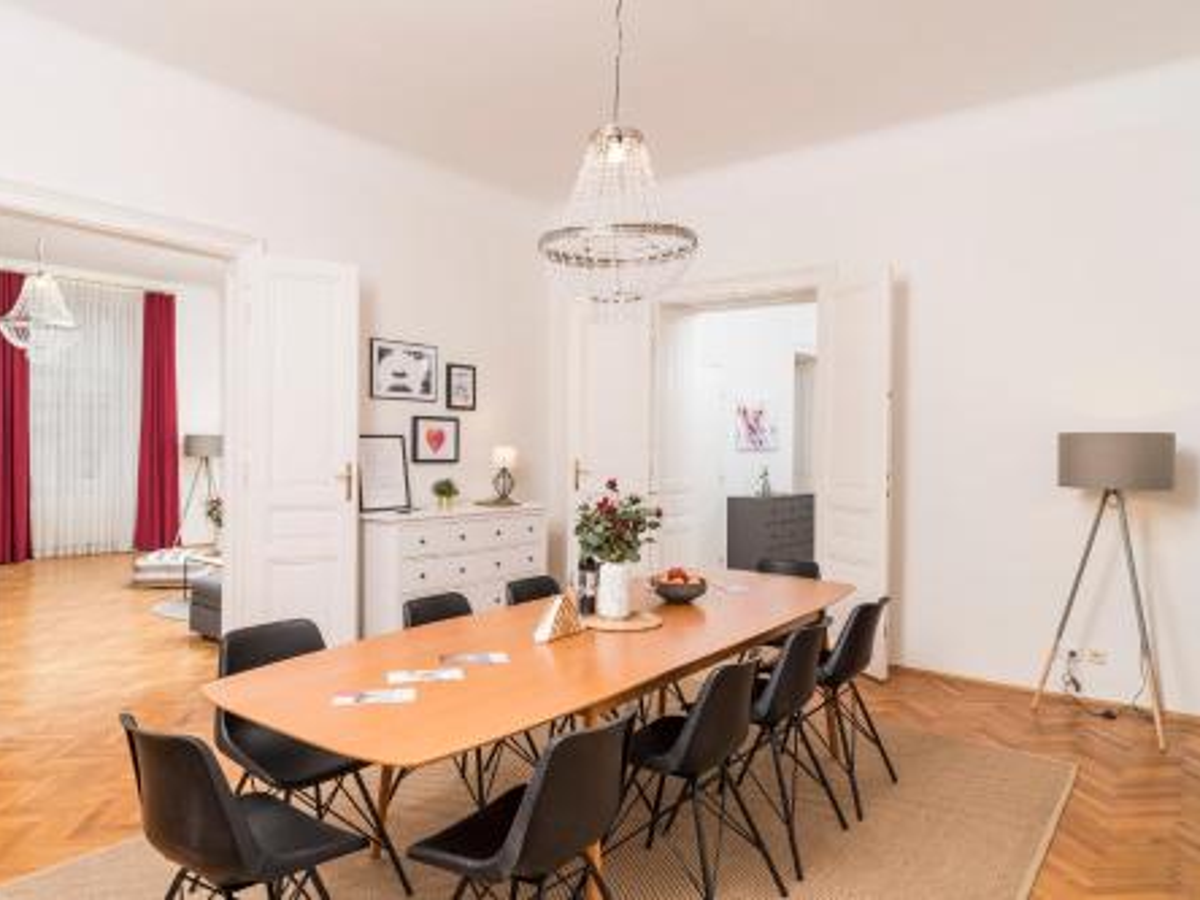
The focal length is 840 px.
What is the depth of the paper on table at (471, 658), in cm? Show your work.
Endpoints: (440, 658), (509, 657)
True size: about 21.1 cm
Size in pixels = sqrt((509 - 440)^2 + (658 - 657)^2) = 69 px
Depth = focal length * true size / size in pixels = 840 * 21.1 / 69 = 256.9 cm
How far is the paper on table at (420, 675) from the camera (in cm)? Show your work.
Endpoints: (385, 678), (464, 672)
True size: about 22.4 cm
Size in pixels = sqrt((464 - 385)^2 + (678 - 672)^2) = 79 px
Depth = focal length * true size / size in pixels = 840 * 22.4 / 79 = 238.2 cm
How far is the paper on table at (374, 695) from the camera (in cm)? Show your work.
Endpoints: (332, 698), (416, 695)
True size: about 22.0 cm
Size in pixels = sqrt((416 - 332)^2 + (698 - 695)^2) = 84 px
Depth = focal length * true size / size in pixels = 840 * 22.0 / 84 = 220.0 cm
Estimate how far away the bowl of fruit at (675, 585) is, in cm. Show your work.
Endpoints: (650, 585), (707, 585)
True size: about 22.7 cm
Size in pixels = 707 - 650 = 57 px
Depth = focal length * true size / size in pixels = 840 * 22.7 / 57 = 334.5 cm
